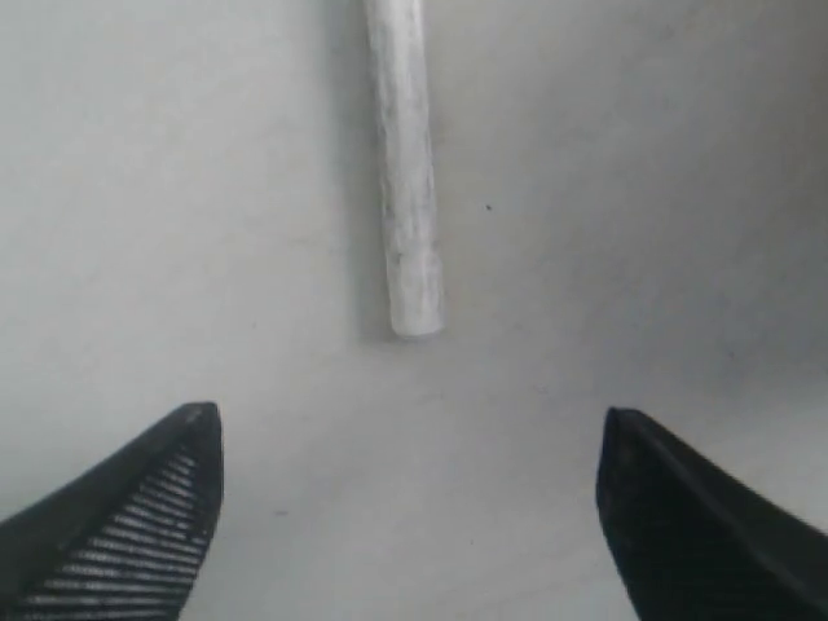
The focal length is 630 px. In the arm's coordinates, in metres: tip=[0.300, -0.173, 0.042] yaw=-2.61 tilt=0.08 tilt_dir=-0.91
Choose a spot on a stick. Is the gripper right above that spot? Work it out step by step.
Stick: pixel (423, 291)
Going straight down, the gripper lands at: (419, 342)
Gap right in the picture ≈ 0.000 m
Gap up in the picture ≈ 0.016 m
Picture right, in the arm's axes = (cos(yaw), sin(yaw)) = (cos(-2.61), sin(-2.61)) = (-0.862, -0.507)
Picture up, in the arm's axes = (-sin(yaw), cos(yaw)) = (0.507, -0.862)
Move = gap right × picture right + gap up × picture up = 0.000 × (-0.862, -0.507) + 0.016 × (0.507, -0.862) = (0.008, -0.014) m
New position = tip + move = (0.300, -0.173) + (0.008, -0.014) = (0.308, -0.187) m
Distance to move = √(0.008² + (-0.014)²) = 0.016 m
Lined up (within 0.02 m)? 0.016 < 0.02, so yes
